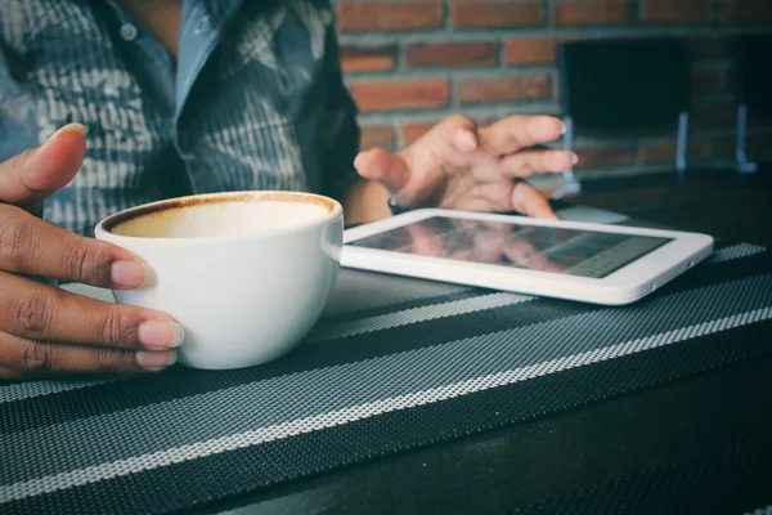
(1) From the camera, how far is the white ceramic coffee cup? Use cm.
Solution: 36.5
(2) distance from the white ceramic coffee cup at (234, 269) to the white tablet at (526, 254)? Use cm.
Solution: 17.5
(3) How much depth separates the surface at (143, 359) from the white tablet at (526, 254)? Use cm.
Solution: 10.2
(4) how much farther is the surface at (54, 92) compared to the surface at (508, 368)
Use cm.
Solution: 26.2
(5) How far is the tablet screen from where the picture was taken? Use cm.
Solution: 50.3
